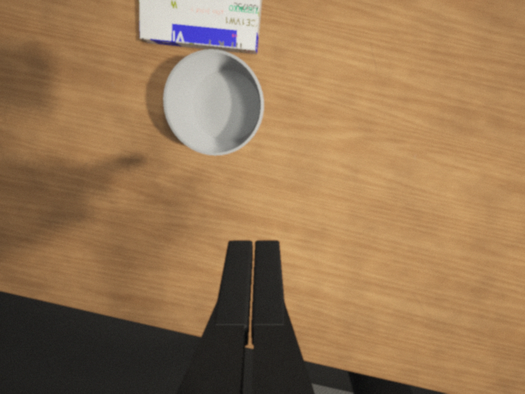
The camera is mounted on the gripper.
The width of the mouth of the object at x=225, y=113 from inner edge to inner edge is 8.5 centimeters.
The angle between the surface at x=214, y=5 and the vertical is 90 deg.
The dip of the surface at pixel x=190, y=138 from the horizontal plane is 88 deg.
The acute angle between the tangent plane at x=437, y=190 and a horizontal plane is 0 deg.
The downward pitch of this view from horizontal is 74 deg.
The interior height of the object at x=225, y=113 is 6.8 centimeters.
